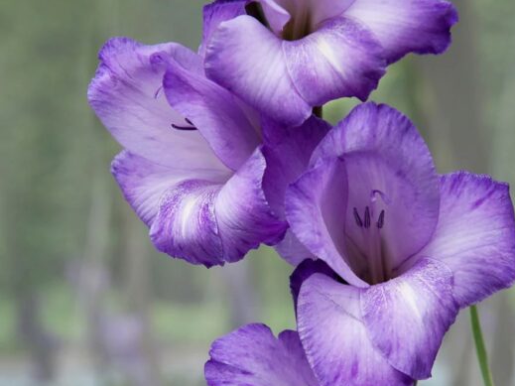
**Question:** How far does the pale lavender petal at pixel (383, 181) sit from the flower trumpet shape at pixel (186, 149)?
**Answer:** 8.7 cm

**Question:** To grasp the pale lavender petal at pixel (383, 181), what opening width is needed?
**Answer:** 5.8 cm

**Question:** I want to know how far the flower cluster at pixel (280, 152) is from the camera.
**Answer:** 52.8 cm

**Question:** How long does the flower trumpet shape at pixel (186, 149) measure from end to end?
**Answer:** 9.6 cm

